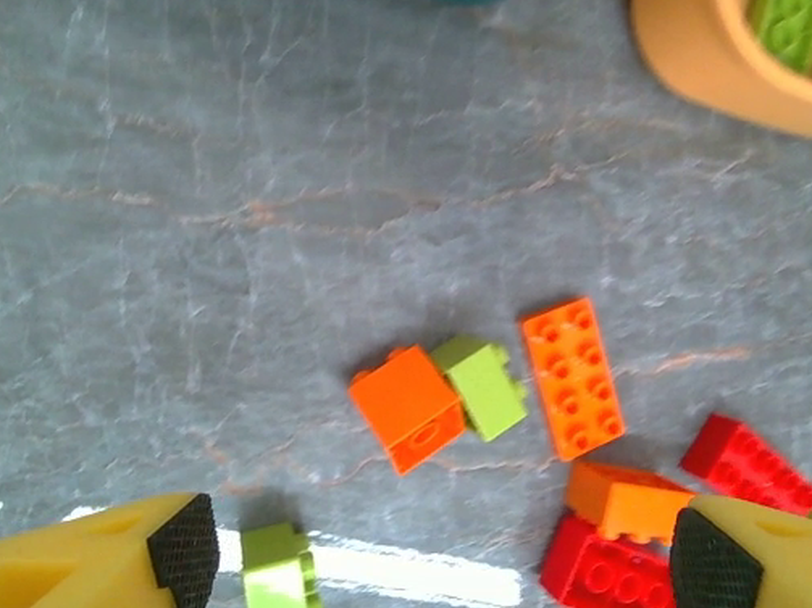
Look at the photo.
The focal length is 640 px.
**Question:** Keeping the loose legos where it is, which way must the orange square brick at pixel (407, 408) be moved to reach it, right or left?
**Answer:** right

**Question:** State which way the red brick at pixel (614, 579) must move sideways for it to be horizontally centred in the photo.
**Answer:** left

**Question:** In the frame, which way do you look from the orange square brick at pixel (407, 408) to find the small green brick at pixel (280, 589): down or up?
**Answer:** down

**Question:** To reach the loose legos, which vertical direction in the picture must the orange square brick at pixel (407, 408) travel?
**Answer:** down

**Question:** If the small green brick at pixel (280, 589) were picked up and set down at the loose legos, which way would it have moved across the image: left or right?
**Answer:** right

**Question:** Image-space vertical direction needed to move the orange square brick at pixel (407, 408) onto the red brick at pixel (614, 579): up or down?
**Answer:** down

